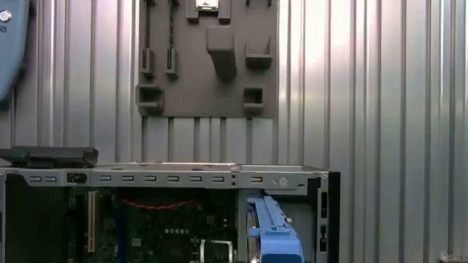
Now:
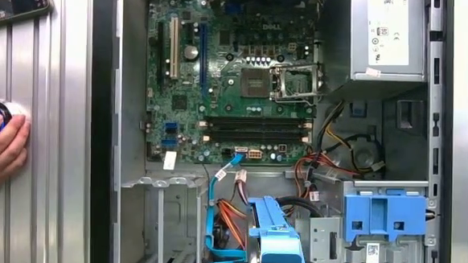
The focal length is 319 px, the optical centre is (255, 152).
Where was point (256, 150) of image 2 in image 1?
out of view
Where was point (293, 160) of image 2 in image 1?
out of view
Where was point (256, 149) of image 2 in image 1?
out of view
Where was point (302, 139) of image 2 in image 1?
out of view
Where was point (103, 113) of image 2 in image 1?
out of view
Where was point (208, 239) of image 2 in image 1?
out of view
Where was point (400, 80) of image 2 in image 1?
out of view
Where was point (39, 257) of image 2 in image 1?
out of view
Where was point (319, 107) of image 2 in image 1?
out of view
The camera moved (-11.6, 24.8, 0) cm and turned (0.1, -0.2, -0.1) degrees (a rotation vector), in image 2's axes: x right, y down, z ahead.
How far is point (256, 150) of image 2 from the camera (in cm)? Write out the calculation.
Same point in image 1: out of view, so can't triangulate
Depth ≈ 45.3 cm
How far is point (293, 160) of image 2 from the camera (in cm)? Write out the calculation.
Same point in image 1: out of view, so can't triangulate
Depth ≈ 46.6 cm
